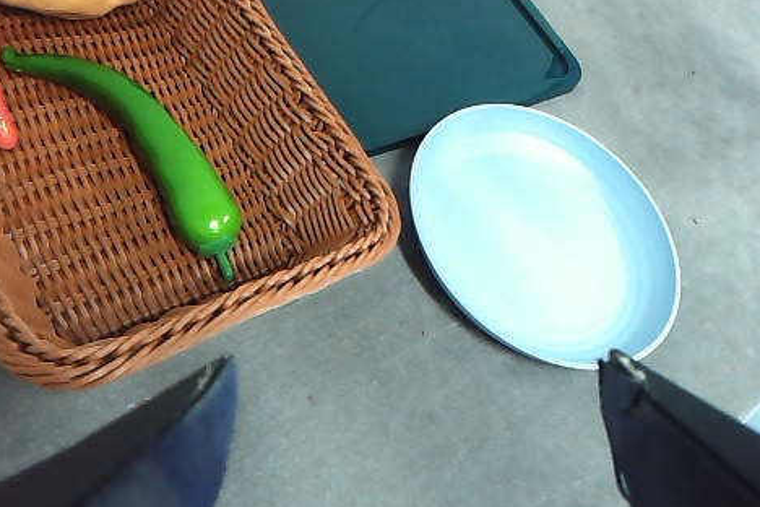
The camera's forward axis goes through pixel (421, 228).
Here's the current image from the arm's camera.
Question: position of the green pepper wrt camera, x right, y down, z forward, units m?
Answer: (-0.149, -0.049, 0.385)

